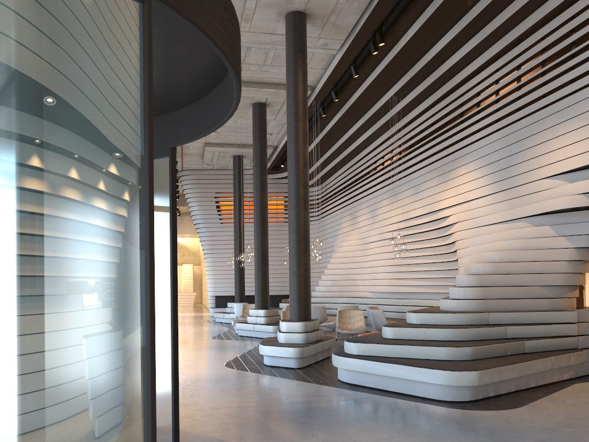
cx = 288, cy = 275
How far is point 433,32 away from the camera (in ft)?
29.5

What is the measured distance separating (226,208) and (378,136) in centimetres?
1009

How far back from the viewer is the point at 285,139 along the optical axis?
16433 mm

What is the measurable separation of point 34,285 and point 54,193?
0.30 meters

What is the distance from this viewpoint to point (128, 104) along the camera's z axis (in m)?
1.82

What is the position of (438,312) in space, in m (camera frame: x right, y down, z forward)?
(2.09, 0.52, 7.09)

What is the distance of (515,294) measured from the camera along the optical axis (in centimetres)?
735

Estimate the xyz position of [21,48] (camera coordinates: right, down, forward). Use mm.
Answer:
(-820, -698, 1558)

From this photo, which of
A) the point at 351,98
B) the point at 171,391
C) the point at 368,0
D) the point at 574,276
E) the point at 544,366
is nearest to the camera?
the point at 171,391

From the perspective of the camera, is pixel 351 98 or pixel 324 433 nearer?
pixel 324 433

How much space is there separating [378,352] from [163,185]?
12.2ft

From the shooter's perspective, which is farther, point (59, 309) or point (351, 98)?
point (351, 98)

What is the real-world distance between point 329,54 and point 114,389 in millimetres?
10337

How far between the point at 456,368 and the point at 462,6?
5992 mm

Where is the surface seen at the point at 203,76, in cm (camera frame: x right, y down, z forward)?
(-56, -132, 336)

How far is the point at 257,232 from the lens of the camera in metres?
12.9

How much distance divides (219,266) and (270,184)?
13.3 ft

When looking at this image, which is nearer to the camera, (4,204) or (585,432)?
(4,204)

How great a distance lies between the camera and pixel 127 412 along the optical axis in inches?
70.3

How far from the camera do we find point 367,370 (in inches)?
252

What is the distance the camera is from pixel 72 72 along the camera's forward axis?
5.45 feet

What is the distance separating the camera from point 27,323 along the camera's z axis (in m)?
1.55

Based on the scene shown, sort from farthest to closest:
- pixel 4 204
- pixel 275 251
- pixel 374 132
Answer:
pixel 275 251
pixel 374 132
pixel 4 204
